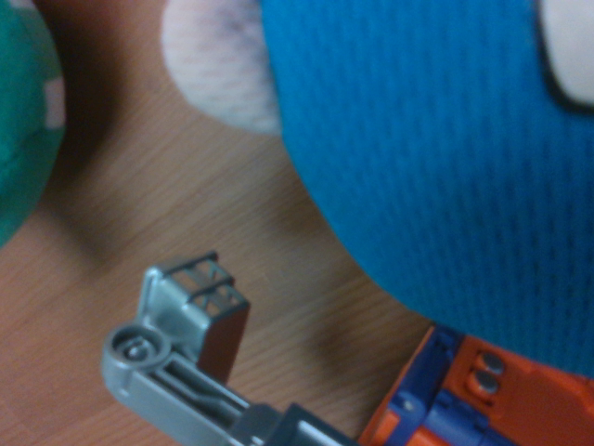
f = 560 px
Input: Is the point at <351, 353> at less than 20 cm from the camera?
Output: Yes
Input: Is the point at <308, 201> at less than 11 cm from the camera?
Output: No
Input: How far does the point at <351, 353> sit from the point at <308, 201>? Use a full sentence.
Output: Measured in 3D, the distance from the point at <308, 201> to the point at <351, 353> is 5 cm.
